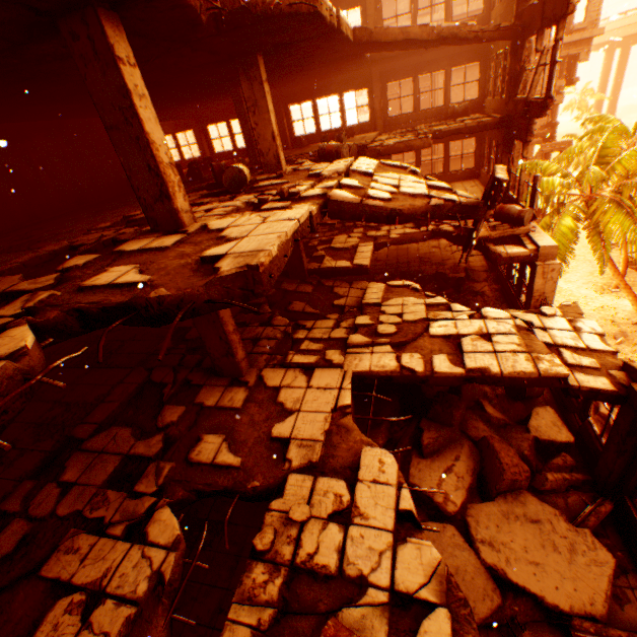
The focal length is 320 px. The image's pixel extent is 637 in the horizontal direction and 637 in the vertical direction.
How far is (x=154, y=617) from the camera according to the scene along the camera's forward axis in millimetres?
3571

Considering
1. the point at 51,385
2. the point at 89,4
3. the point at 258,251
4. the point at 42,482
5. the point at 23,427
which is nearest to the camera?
the point at 258,251

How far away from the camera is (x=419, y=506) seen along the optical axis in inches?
235

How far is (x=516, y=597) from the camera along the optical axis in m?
5.13

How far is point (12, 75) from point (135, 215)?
9.16ft

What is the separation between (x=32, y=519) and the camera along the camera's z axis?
4805 mm

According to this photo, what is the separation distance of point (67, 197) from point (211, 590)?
12339 millimetres

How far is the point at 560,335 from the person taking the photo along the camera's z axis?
6.51 meters

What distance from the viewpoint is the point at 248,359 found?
683cm

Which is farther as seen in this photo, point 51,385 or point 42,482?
point 51,385

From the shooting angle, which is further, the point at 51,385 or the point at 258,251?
the point at 51,385

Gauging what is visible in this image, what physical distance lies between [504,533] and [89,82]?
9.23 m

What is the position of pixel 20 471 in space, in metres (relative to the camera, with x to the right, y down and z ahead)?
(-5.10, 2.62, 5.54)

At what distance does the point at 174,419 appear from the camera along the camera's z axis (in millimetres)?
5967

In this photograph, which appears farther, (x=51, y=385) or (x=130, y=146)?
(x=51, y=385)

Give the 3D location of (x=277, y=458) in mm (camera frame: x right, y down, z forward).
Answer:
(-632, 2159, 4982)

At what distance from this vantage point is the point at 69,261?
454 centimetres

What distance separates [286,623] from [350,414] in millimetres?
2761

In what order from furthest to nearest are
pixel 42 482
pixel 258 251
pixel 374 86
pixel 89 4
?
pixel 374 86 > pixel 42 482 > pixel 89 4 > pixel 258 251

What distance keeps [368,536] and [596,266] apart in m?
32.2

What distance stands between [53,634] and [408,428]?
6170 mm

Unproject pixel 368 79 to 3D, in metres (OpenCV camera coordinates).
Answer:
(2.41, -11.47, 15.60)

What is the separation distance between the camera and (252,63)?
7875 mm
